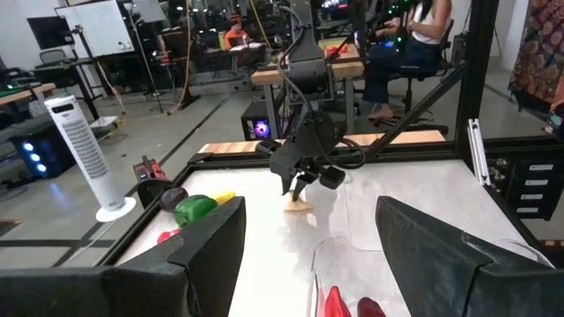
Prompt: In terms of distance from the camera, by what margin does point 196,91 exceed point 478,164?
Response: about 4.58 meters

Prompt: Tell me how far it is between point 391,207 and point 164,121.
Response: about 4.52 meters

Prompt: I'd like the distance from the camera to point 268,151.
Response: about 0.56 meters

Prompt: What depth would a depth sensor at the camera report for point 209,139?
Response: about 3.32 meters

Prompt: Between point 209,139 and point 42,43, how far is it?
Response: about 2.25 meters

Prompt: Estimate how far from the lens point 164,121 is.
Response: about 4.19 meters

Prompt: Point 268,151 is how far from point 196,91?
Response: about 5.07 meters

Prompt: Of point 42,43 and point 391,207, is the latter farther from the camera? Answer yes or no.
Response: no

